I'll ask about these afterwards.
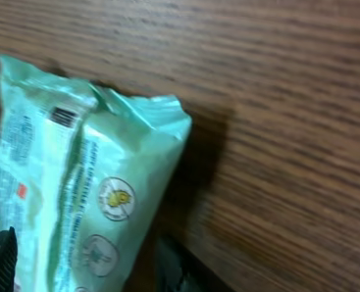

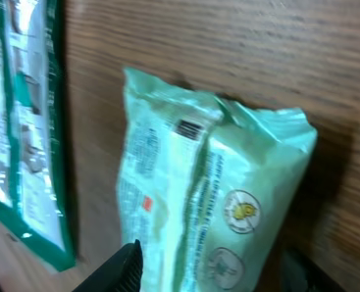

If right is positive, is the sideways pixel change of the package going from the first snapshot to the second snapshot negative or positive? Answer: positive
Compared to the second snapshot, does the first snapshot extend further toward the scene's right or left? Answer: right
